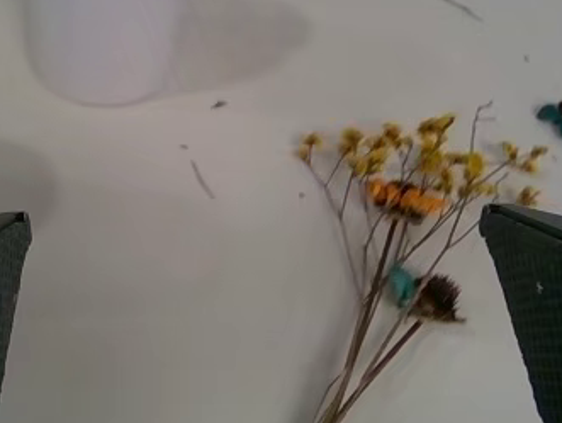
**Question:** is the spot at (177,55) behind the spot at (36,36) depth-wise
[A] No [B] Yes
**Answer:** B

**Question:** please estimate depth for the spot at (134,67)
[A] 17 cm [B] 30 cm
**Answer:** B

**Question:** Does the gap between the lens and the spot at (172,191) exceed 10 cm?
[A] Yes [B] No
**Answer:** A

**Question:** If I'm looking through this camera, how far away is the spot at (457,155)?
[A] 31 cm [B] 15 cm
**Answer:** A

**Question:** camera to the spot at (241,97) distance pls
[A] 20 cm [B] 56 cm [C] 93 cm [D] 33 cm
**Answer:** D

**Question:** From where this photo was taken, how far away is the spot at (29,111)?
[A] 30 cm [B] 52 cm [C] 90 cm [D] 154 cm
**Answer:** A

